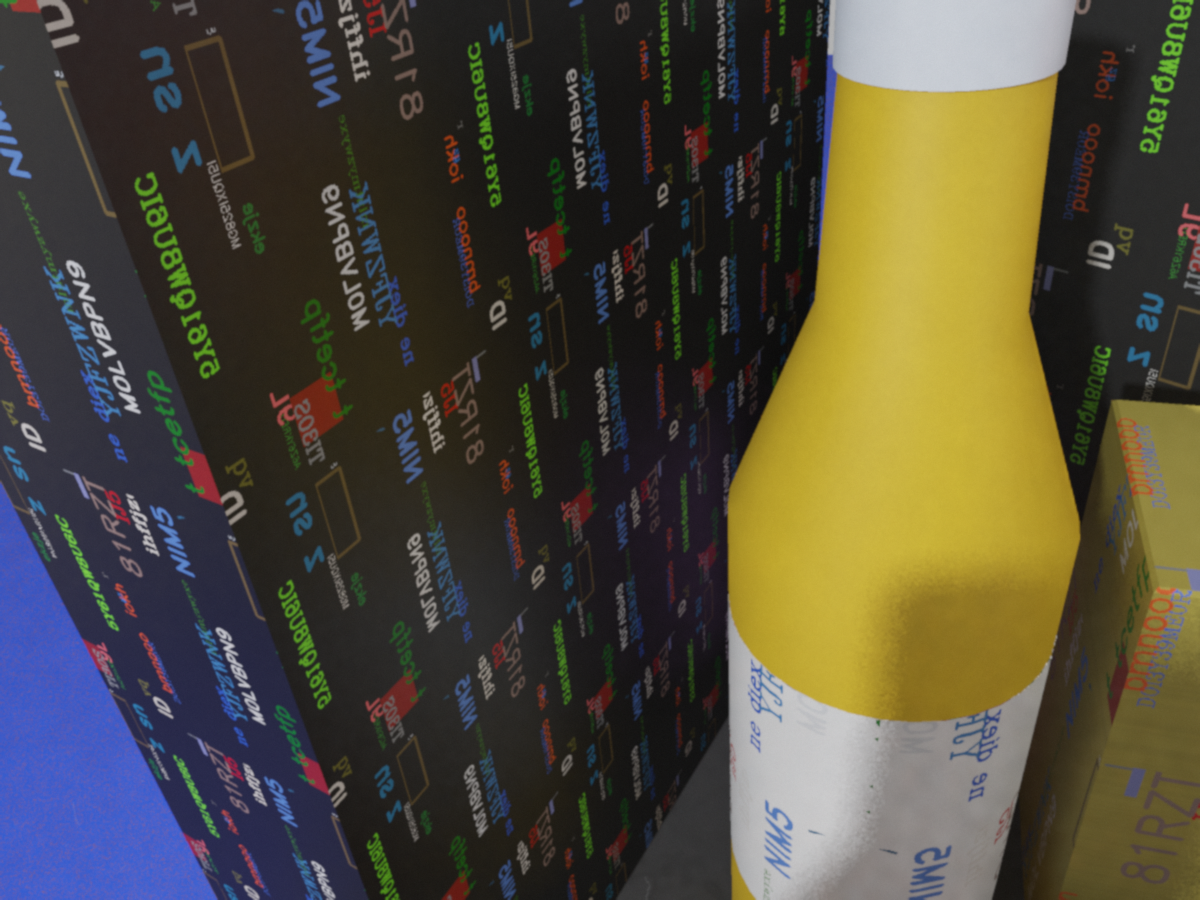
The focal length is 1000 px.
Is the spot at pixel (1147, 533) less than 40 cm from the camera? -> Yes.
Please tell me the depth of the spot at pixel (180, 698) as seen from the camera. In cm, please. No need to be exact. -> 16 cm.
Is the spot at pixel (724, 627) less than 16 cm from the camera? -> No.
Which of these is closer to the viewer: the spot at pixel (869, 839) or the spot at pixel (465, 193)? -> The spot at pixel (465, 193).
